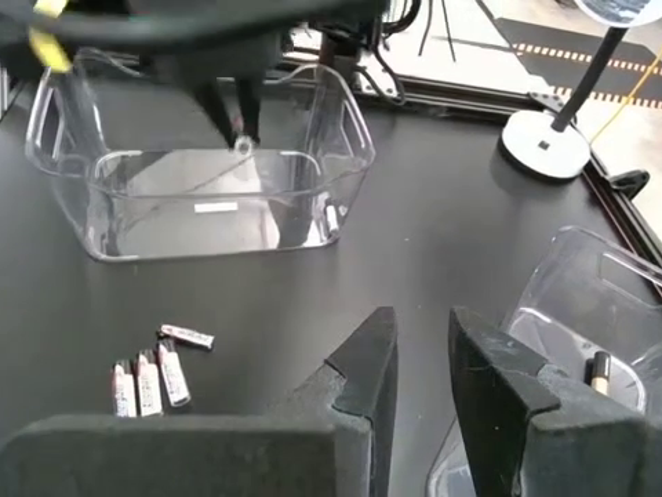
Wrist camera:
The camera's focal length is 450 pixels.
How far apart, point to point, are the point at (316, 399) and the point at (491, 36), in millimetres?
I get 3959 millimetres.
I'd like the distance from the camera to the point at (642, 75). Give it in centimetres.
Around 354.4 centimetres.
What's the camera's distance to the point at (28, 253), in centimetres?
Somewhere near 40.4 centimetres.
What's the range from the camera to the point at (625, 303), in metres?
The depth is 0.383 metres.
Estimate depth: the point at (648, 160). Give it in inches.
About 103.2 inches.
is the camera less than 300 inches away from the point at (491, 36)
Yes.
